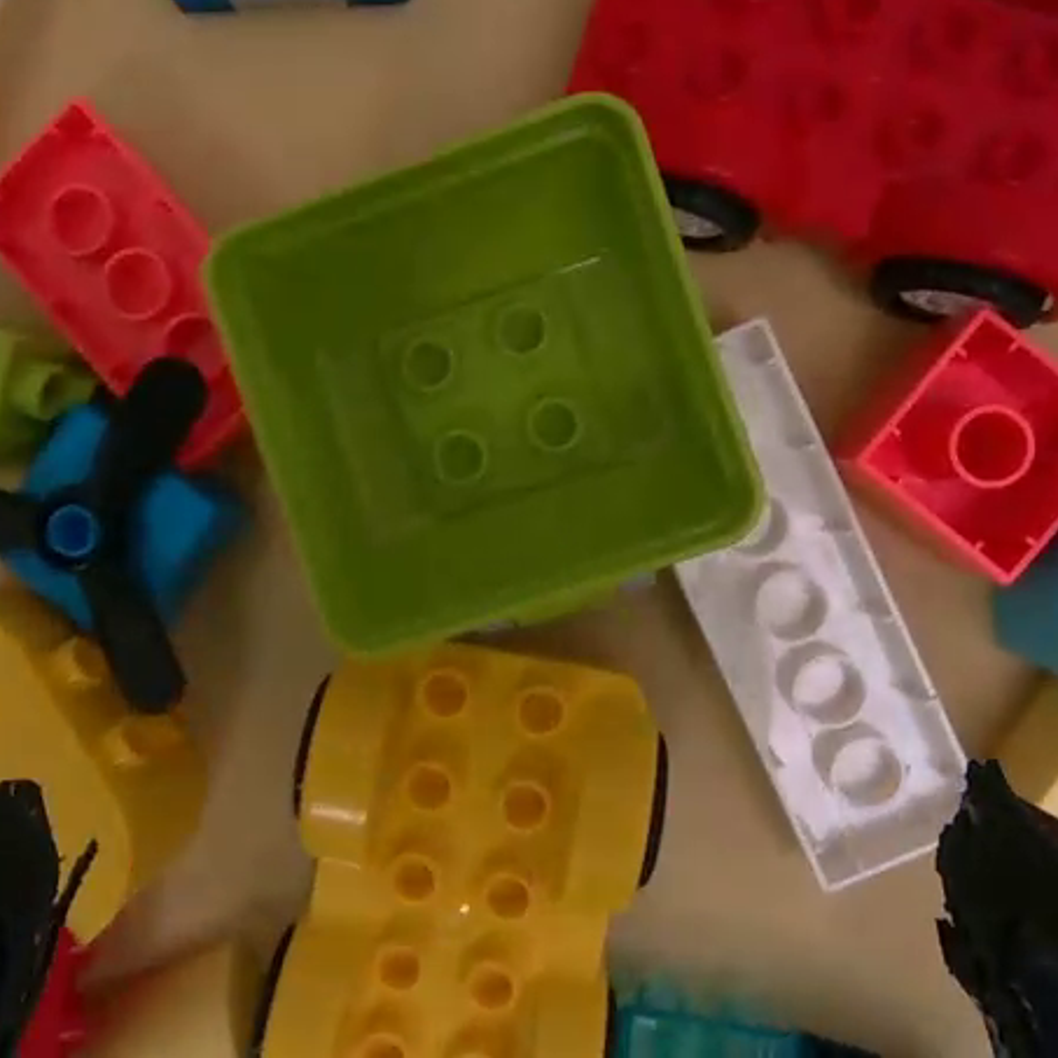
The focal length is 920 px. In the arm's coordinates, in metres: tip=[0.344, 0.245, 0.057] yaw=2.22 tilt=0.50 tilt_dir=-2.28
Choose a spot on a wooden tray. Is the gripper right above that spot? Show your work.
Wooden tray: at (260, 110)
Where the gripper would land: (534, 719)
Offset right in the image: about -0.054 m
Offset up in the image: about 0.115 m
Image right, in the arm's axes = (cos(yaw), sin(yaw)) = (cos(2.22), sin(2.22)) = (-0.605, 0.797)
Image up, in the arm's axes = (-sin(yaw), cos(yaw)) = (-0.797, -0.605)
Move = offset right * image right + offset up * image up = -0.054 * (-0.605, 0.797) + 0.115 * (-0.797, -0.605) = (-0.059, -0.113) m
New position = tip + move = (0.344, 0.245) + (-0.059, -0.113) = (0.285, 0.132) m
Distance to move = sqrt((-0.059)^2 + (-0.113)^2) = 0.127 m
Lined up (within 0.02 m)? 0.127 >= 0.02, so no
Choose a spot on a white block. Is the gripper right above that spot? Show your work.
White block: at (799, 615)
Where the gripper would land: (534, 719)
Offset right in the image: about 0.045 m
Offset up in the image: about 0.017 m
Image right, in the arm's axes = (cos(yaw), sin(yaw)) = (cos(2.22), sin(2.22)) = (-0.605, 0.797)
Image up, in the arm's axes = (-sin(yaw), cos(yaw)) = (-0.797, -0.605)
Move = offset right * image right + offset up * image up = 0.045 * (-0.605, 0.797) + 0.017 * (-0.797, -0.605) = (-0.041, 0.026) m
New position = tip + move = (0.344, 0.245) + (-0.041, 0.026) = (0.303, 0.271) m
Distance to move = sqrt((-0.041)^2 + 0.026^2) = 0.049 m
Lined up (within 0.02 m)? 0.049 >= 0.02, so no
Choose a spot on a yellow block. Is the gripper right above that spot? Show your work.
Yellow block: at (26, 697)
Where the gripper would land: (534, 719)
Offset right in the image: about -0.085 m
Offset up in the image: about 0.004 m
Image right, in the arm's axes = (cos(yaw), sin(yaw)) = (cos(2.22), sin(2.22)) = (-0.605, 0.797)
Image up, in the arm's axes = (-sin(yaw), cos(yaw)) = (-0.797, -0.605)
Move = offset right * image right + offset up * image up = -0.085 * (-0.605, 0.797) + 0.004 * (-0.797, -0.605) = (0.048, -0.070) m
New position = tip + move = (0.344, 0.245) + (0.048, -0.070) = (0.392, 0.175) m
Distance to move = sqrt(0.048^2 + (-0.070)^2) = 0.085 m
Lined up (within 0.02 m)? 0.085 >= 0.02, so no
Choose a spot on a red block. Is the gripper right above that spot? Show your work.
Red block: at (99, 239)
Where the gripper would land: (534, 719)
Offset right in the image: about -0.080 m
Offset up in the image: about 0.087 m
Image right, in the arm's axes = (cos(yaw), sin(yaw)) = (cos(2.22), sin(2.22)) = (-0.605, 0.797)
Image up, in the arm's axes = (-sin(yaw), cos(yaw)) = (-0.797, -0.605)
Move = offset right * image right + offset up * image up = -0.080 * (-0.605, 0.797) + 0.087 * (-0.797, -0.605) = (-0.021, -0.116) m
New position = tip + move = (0.344, 0.245) + (-0.021, -0.116) = (0.323, 0.129) m
Distance to move = sqrt((-0.021)^2 + (-0.116)^2) = 0.118 m
Lined up (within 0.02 m)? 0.118 >= 0.02, so no
